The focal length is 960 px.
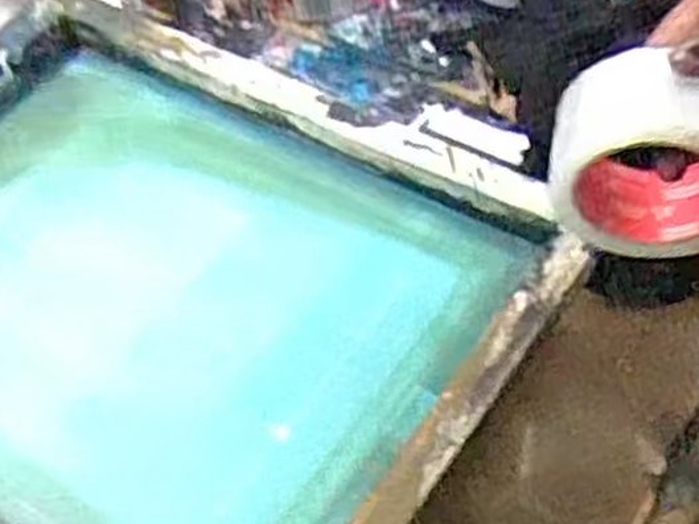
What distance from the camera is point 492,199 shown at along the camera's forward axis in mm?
676

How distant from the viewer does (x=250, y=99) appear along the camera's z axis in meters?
0.76

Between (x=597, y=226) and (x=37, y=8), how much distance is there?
54.1 centimetres

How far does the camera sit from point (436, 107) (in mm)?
761

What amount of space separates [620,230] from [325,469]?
22.9 centimetres

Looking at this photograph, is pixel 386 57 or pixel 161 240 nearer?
pixel 161 240

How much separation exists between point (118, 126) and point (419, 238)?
0.26 metres

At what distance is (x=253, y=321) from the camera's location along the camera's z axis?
0.66 m

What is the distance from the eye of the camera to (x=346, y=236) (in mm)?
696

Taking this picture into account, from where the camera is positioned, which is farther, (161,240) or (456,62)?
(456,62)

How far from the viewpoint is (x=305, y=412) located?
61.3 cm

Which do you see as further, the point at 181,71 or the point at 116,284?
the point at 181,71

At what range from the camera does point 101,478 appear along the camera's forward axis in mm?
574

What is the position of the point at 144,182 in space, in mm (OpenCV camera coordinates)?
(-151, -57, 739)

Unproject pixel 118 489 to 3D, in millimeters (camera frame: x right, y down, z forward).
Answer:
(-137, 136, 571)

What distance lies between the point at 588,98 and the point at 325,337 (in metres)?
0.26

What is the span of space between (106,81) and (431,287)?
331 millimetres

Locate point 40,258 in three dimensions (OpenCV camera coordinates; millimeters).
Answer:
(-209, -1, 675)

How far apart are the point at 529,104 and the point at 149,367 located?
13.45 inches

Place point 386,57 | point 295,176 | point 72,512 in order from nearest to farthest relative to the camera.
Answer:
point 72,512 < point 295,176 < point 386,57

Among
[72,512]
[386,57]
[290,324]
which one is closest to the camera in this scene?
[72,512]

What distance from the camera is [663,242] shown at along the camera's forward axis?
50.2 centimetres

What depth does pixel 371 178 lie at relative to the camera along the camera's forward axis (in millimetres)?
709
